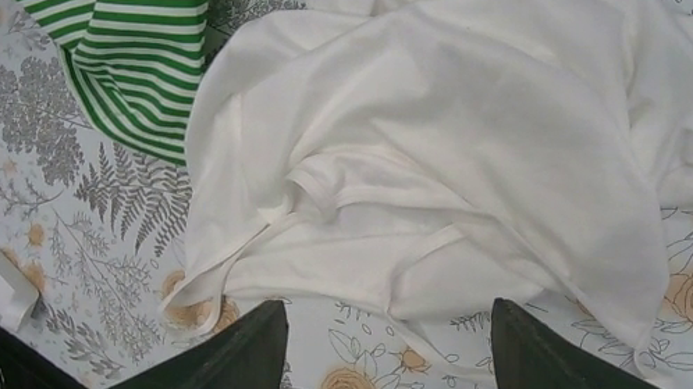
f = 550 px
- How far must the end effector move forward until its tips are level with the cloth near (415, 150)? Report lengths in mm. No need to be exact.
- 137 millimeters
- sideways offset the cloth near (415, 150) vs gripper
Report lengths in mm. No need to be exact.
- Right: 12 millimeters
